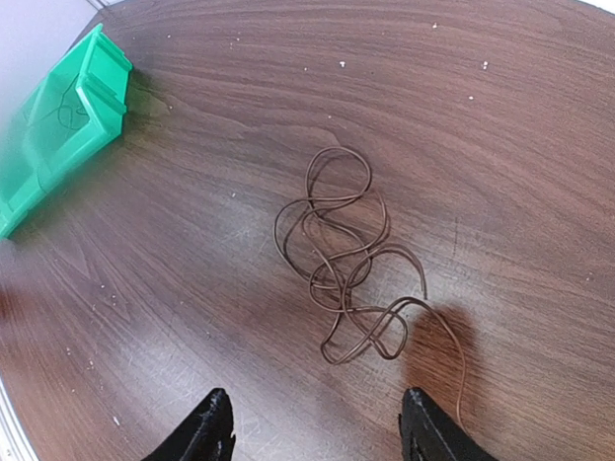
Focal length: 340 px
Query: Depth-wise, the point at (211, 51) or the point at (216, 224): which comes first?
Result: the point at (216, 224)
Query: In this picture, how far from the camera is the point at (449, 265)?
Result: 176 millimeters
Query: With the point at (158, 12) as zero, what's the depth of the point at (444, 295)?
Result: -253 millimeters
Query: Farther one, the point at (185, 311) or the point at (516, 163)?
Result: the point at (185, 311)
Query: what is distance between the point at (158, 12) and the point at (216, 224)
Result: 430 millimeters
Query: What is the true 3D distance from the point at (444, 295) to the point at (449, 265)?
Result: 18 millimeters
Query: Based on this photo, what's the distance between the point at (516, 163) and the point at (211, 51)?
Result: 314 millimeters
